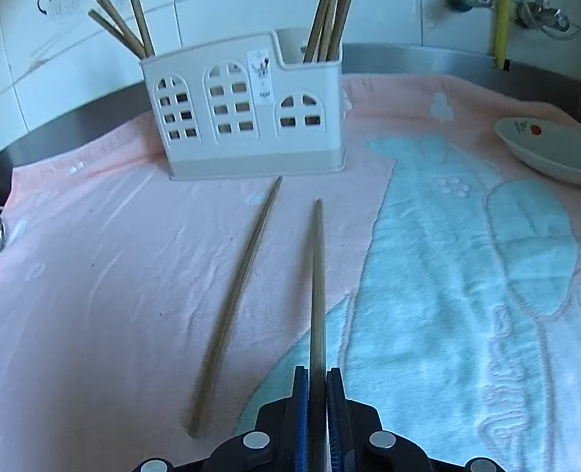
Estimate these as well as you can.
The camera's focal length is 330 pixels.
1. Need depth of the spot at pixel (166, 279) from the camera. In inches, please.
It's about 8.3 inches away.
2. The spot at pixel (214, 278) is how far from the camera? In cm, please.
20.5 centimetres from the camera.
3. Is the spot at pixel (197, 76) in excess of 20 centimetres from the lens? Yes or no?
yes
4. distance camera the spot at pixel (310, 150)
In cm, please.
The spot at pixel (310, 150) sits about 30.3 centimetres away.
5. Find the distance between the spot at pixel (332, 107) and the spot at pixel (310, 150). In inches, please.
I'd say 1.8 inches.
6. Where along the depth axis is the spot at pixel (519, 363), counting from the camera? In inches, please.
Estimated at 4.9 inches.
